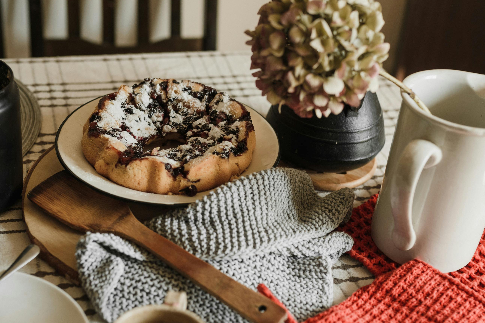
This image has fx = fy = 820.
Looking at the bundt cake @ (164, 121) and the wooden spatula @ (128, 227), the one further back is the bundt cake.
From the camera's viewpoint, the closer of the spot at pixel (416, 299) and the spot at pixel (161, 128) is the spot at pixel (416, 299).
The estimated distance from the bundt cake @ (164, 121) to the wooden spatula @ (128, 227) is 198 mm.
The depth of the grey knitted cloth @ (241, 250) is 802 mm.
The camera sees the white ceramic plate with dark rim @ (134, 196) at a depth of 859 mm.
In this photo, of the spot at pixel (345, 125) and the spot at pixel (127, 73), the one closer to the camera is the spot at pixel (345, 125).
